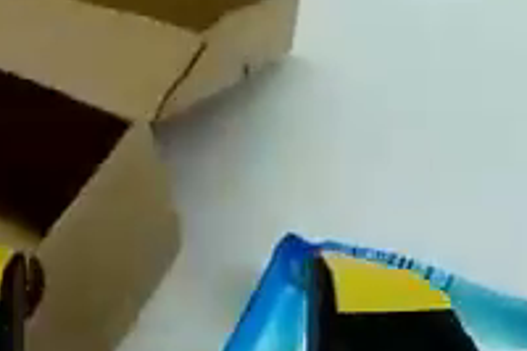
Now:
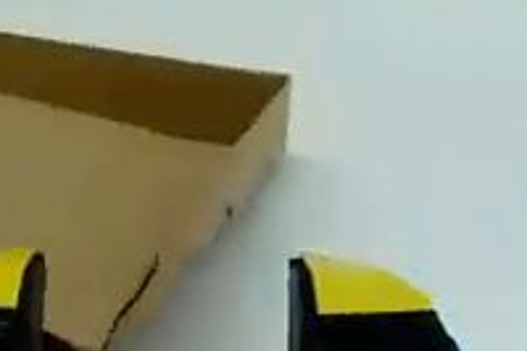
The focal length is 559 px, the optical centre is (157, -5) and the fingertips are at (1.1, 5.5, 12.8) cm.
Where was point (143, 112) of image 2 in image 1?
[173, 9]
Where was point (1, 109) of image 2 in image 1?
[54, 7]
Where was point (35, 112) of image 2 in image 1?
[84, 11]
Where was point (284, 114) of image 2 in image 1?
[293, 17]
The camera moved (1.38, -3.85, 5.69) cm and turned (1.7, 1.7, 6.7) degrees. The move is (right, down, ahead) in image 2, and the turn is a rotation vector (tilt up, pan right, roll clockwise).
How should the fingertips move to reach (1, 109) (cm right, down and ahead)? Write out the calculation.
Match in image 1: (54, 7)
Lens distortion: small
Without the rotation = (54, 7) rotated by (-1.7, -1.7, -6.7) degrees = (40, 37)
Shift in y = 37 - 109 = -72 px
Pixels from centre = 37 - (-5) = 42 px
Depth = (focal length · move down - pixels from centre · move ahead) / shift = (559 · (-3.85) - 42 · 5.69) / (-72) = (-2152.15 - 238.98) / (-72) = -2391.13 / (-72) = 33.2 cm
Right of the camera ≈ -9.7 cm
Down from the camera ≈ 7.0 cm
Offset = (right, down, depth) - fingertips = (-9.7, 7.0, 33.2) - (1.1, 5.5, 12.8) = (-10.8, 1.5, 20.4) cm
Between the fingers? no
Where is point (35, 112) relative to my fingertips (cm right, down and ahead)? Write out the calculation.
Match in image 1: (84, 11)
Lens distortion: small
Without the rotation = (84, 11) rotated by (-1.7, -1.7, -6.7) degrees = (70, 37)
Shift in y = 37 - 112 = -75 px
Pixels from centre = 37 - (-5) = 42 px
Depth = (focal length · move down - pixels from centre · move ahead) / shift = (559 · (-3.85) - 42 · 5.69) / (-75) = (-2152.15 - 238.98) / (-75) = -2391.13 / (-75) = 31.9 cm
Right of the camera ≈ -7.2 cm
Down from the camera ≈ 6.9 cm
Offset = (right, down, depth) - fingertips = (-7.2, 6.9, 31.9) - (1.1, 5.5, 12.8) = (-8.3, 1.4, 19.1) cm
Between the fingers? no
